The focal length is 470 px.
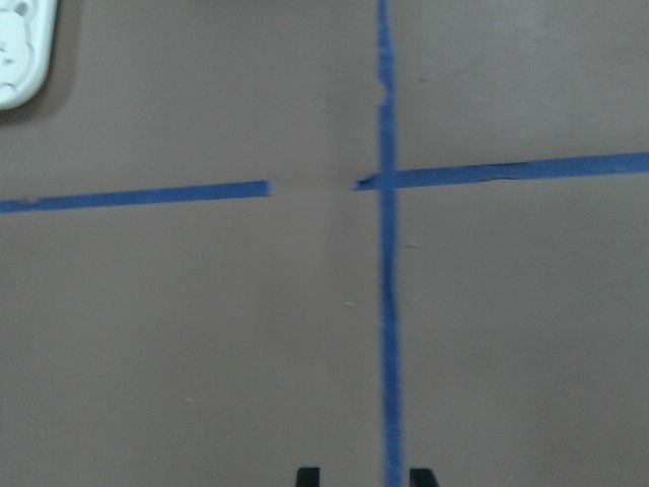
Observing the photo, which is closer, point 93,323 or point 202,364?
point 202,364

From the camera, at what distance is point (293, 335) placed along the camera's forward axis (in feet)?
0.87

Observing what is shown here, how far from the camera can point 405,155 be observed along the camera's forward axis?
0.860 feet

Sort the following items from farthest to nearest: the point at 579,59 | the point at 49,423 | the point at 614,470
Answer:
the point at 49,423 → the point at 579,59 → the point at 614,470

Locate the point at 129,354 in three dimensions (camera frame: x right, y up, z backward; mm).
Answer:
(-124, -71, -295)

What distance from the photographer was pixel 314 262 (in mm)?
268

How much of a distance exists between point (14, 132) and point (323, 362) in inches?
11.75

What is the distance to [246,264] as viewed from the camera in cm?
28.1

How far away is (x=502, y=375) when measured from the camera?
0.23 m

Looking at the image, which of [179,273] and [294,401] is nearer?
[294,401]

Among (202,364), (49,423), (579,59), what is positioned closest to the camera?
(579,59)

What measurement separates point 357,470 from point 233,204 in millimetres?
166

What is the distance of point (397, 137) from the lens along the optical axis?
0.871ft

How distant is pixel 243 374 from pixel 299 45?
0.20 m

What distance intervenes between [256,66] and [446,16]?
120 millimetres

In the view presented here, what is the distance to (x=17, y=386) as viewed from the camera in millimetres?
317

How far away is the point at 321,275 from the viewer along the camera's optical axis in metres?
0.27

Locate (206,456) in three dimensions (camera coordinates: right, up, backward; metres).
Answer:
(-0.069, -0.123, -0.270)

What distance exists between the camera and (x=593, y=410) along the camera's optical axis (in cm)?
21.5

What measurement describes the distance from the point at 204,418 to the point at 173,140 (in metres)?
0.18

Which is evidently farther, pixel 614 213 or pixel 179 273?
pixel 179 273

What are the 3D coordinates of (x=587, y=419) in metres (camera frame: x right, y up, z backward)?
(0.121, -0.082, -0.216)

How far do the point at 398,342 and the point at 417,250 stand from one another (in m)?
0.05
